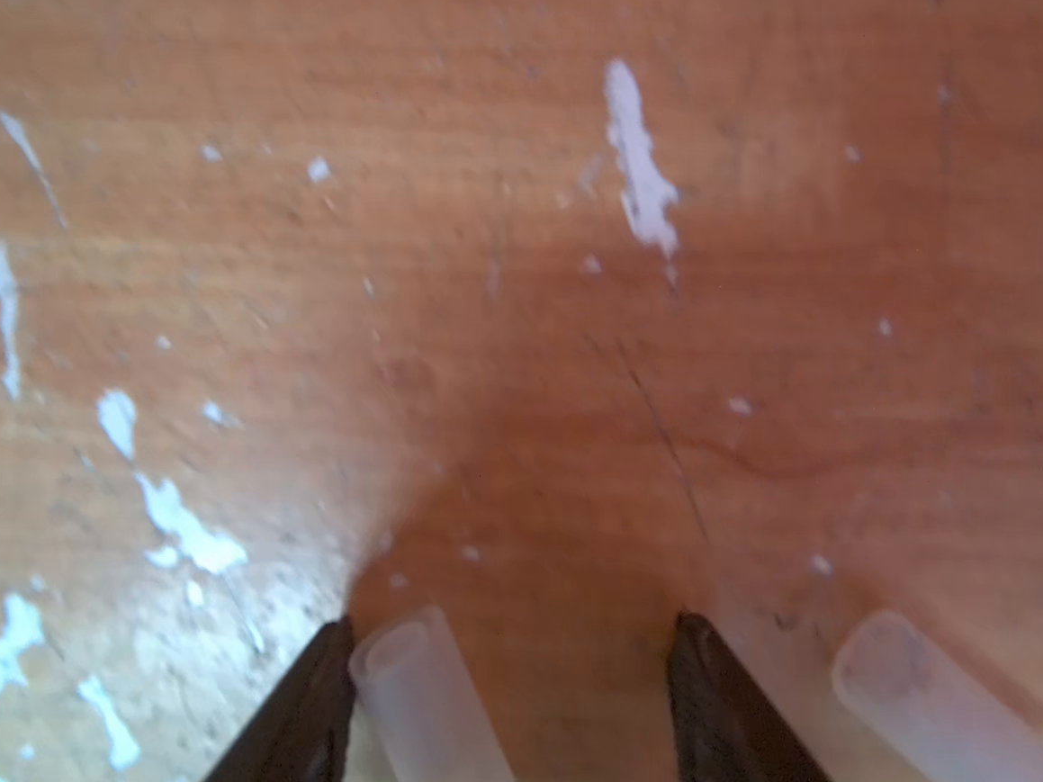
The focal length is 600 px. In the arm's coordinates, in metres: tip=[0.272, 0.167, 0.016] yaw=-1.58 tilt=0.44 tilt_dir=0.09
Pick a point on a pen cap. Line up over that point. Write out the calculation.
Pen cap: at (410, 671)
Going straight down, the gripper lands at: (507, 637)
Error right in the picture: about -0.015 m
Error up in the picture: about -0.003 m
Picture right, in the arm's axes = (cos(yaw), sin(yaw)) = (cos(-1.58), sin(-1.58)) = (-0.009, -1.000)
Picture up, in the arm's axes = (-sin(yaw), cos(yaw)) = (1.000, -0.009)
Move = error right * picture right + error up * picture up = -0.015 * (-0.009, -1.000) + (-0.003) * (1.000, -0.009) = (-0.003, 0.015) m
New position = tip + move = (0.272, 0.167) + (-0.003, 0.015) = (0.269, 0.182) m
Distance to move = sqrt((-0.003)^2 + 0.015^2) = 0.015 m
Lined up before moving (within 0.02 m)? 0.015 < 0.02, so yes
